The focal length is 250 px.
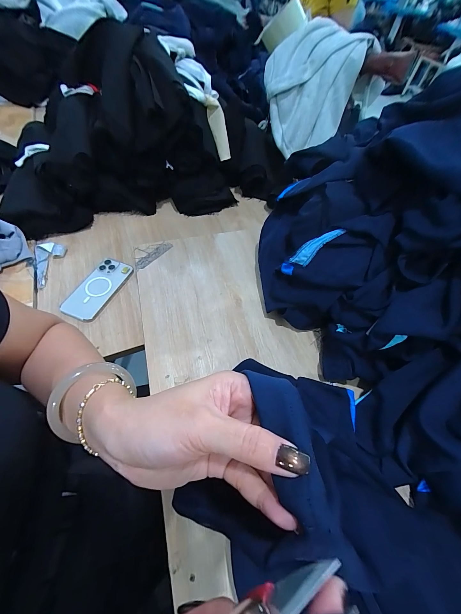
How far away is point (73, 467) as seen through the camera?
28.3 cm

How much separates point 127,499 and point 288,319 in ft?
1.151

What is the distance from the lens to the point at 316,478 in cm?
12.8

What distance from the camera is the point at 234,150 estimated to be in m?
0.675

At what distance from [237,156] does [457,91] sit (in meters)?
0.469

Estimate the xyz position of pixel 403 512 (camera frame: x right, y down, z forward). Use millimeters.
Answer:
(212, 252, 306)

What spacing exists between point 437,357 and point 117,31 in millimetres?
937

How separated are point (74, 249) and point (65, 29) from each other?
112.8 centimetres

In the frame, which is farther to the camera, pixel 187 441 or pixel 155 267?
pixel 155 267

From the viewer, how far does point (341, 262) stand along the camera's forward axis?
0.387 metres

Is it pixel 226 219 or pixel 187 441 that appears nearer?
pixel 187 441

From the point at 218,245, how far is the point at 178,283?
149 millimetres

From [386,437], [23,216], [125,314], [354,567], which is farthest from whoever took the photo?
[23,216]

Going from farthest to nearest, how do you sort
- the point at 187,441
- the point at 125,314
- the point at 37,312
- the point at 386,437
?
the point at 125,314, the point at 386,437, the point at 37,312, the point at 187,441

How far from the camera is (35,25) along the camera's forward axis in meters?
0.910

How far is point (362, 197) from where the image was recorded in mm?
381

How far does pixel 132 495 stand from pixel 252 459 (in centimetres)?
25.5

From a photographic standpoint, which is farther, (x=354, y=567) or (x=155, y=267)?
(x=155, y=267)

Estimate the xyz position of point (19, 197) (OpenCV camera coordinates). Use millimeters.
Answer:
(-527, -274, 623)

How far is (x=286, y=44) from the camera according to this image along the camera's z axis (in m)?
0.589

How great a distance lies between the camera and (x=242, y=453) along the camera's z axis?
0.429 feet

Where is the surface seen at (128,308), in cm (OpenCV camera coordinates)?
(-21.9, 0.2, 53.9)

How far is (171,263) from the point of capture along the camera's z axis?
55.7 centimetres
